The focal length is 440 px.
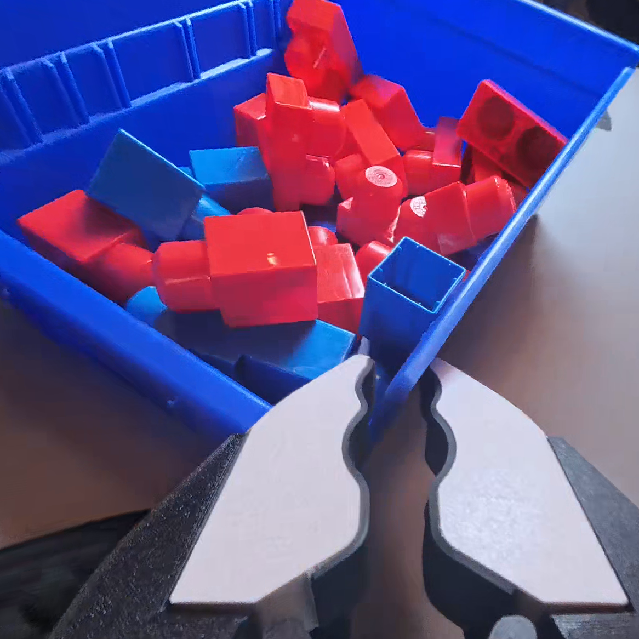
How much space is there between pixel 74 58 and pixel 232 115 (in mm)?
90

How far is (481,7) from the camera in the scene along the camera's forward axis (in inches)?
11.20

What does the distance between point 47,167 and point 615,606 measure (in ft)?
0.871

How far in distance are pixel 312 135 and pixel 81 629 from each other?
23.8 cm

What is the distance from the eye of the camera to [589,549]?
58 mm

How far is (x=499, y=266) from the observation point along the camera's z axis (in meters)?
0.282

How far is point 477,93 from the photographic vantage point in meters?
0.265

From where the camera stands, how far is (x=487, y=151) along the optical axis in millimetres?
270

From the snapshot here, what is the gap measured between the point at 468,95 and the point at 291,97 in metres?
0.134

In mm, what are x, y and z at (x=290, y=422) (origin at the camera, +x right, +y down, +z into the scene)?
(-5, 24, 99)

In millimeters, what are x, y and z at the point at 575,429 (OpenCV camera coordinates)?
(135, 58, 204)

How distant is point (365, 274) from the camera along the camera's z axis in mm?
222

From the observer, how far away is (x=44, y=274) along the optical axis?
0.571 feet

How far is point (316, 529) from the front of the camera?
7.1 centimetres

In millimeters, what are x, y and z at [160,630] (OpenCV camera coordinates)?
(-21, 43, 59)

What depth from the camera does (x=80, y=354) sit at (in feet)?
0.715
